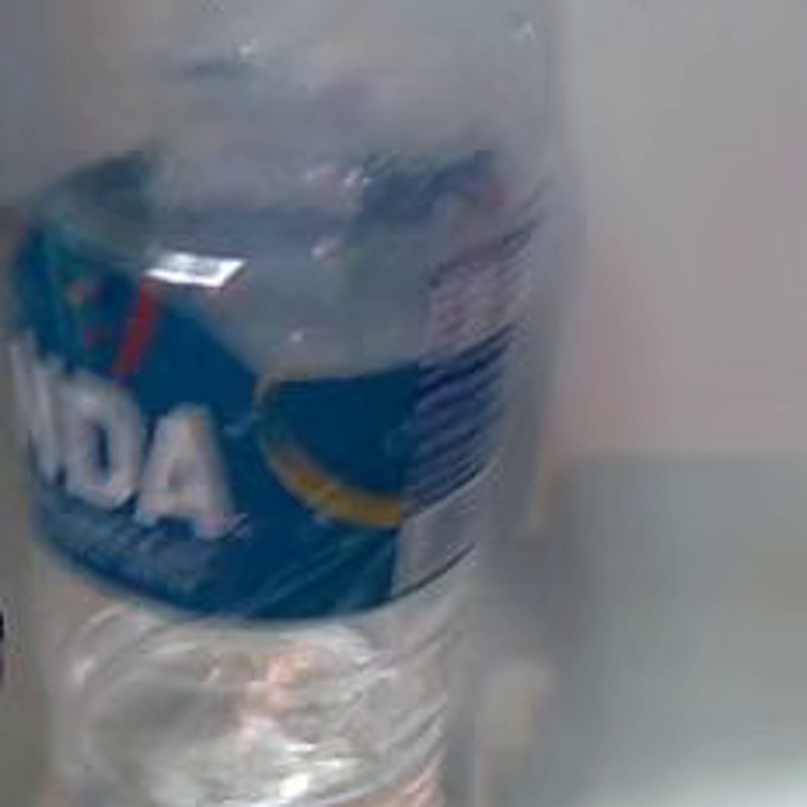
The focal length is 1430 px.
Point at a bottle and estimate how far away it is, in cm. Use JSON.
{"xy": [274, 43], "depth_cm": 14.5}
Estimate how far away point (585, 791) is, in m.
0.247
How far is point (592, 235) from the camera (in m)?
0.212
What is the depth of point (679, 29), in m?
0.196
